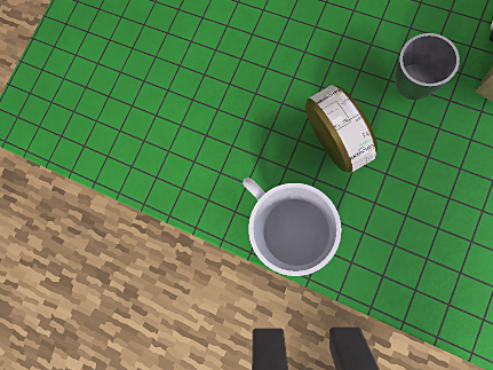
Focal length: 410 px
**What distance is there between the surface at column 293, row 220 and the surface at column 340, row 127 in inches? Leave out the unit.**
5

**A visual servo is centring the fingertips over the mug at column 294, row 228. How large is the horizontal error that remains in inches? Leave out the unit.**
2

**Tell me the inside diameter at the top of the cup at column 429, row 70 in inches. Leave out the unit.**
2

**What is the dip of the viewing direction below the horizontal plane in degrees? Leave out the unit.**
78

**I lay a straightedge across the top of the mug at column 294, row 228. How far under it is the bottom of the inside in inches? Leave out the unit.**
3

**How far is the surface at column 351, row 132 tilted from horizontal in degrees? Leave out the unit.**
22

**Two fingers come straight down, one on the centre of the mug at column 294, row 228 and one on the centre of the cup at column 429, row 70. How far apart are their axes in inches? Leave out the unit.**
8

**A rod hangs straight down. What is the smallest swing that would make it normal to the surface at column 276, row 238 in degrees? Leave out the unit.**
0

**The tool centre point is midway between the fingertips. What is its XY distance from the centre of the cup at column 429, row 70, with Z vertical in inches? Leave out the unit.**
9

